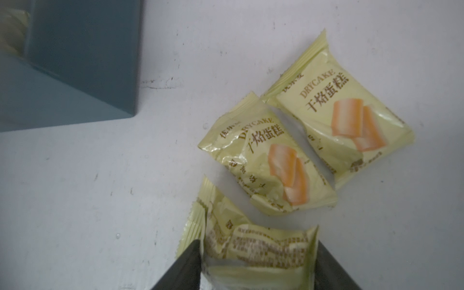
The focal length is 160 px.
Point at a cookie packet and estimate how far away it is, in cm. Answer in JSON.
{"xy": [253, 257], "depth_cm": 6.7}
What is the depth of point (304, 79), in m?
0.10
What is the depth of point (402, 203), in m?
0.10
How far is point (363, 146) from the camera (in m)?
0.09
